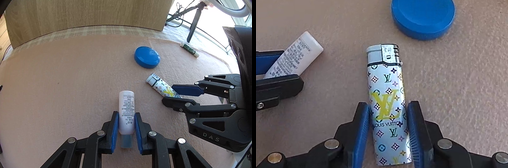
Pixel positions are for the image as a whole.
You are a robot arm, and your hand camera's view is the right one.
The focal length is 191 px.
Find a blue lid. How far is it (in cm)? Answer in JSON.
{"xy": [423, 10], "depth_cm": 14.0}
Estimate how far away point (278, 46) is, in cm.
15.1
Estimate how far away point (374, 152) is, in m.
0.12
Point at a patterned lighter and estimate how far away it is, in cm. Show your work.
Location: (388, 107)
Edges: (370, 106), (405, 102)
Span in pixels = √((405 - 370)² + (106 - 102)²) = 35 px
Actual span ≈ 2.2 cm
Depth = focal length × actual span / span in pixels = 191 × 2.2 / 35 = 12.0 cm
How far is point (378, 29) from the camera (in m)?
0.15
